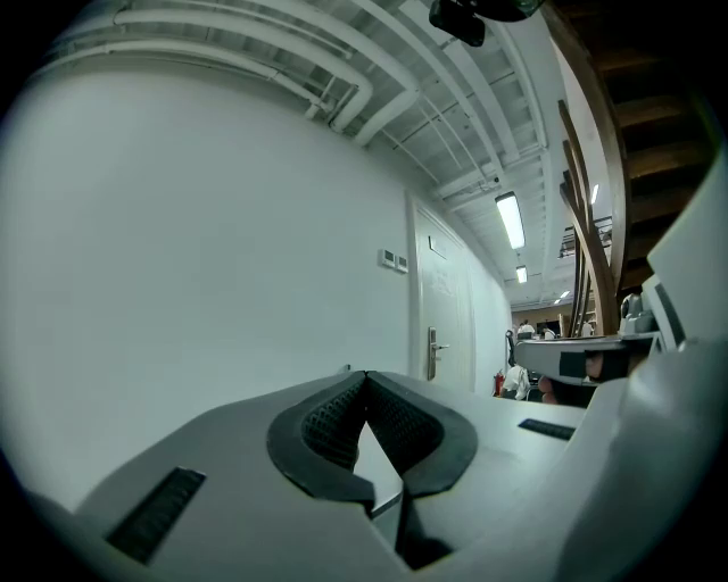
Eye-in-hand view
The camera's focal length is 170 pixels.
[request] Along the viewing direction, how far away is the surface at (225, 298)? [millimetres]
[reply] That's 420mm.
[request] Along the viewing direction, how far away is the surface at (437, 284)? [millimetres]
[reply] That's 1270mm.
[request] Along the viewing direction, how far away is the surface at (496, 305)? [millimetres]
[reply] That's 3036mm.
[request] Along the viewing direction, how far away is the surface at (405, 136)? [millimetres]
[reply] That's 1137mm.
[request] Along the viewing direction, how far away is the surface at (501, 368)? [millimetres]
[reply] That's 2926mm.
